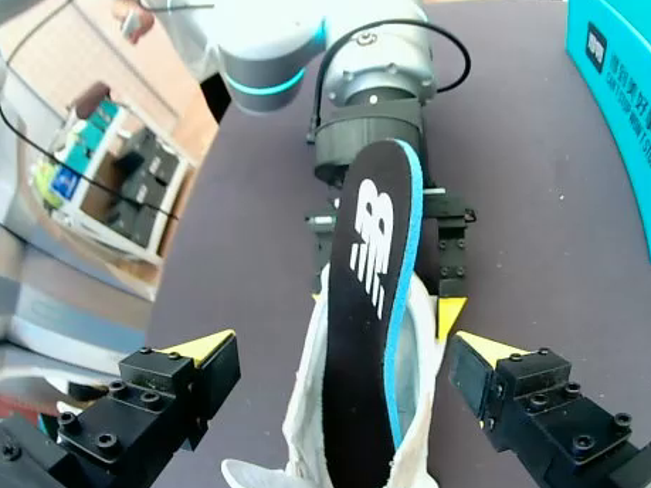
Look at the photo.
Find the distance between pixel (169, 283) and the camera. Answer in cm. Just the number. 42.1
Quick sanity check: pixel (566, 78) more than 10 centimetres out from the camera? yep
how much further is pixel (366, 91) than pixel (214, 355) from the cam
Answer in cm. Just the number. 10.9
How far does pixel (175, 203) lie from the point of view of this shot, in cm? Just the number. 192.6
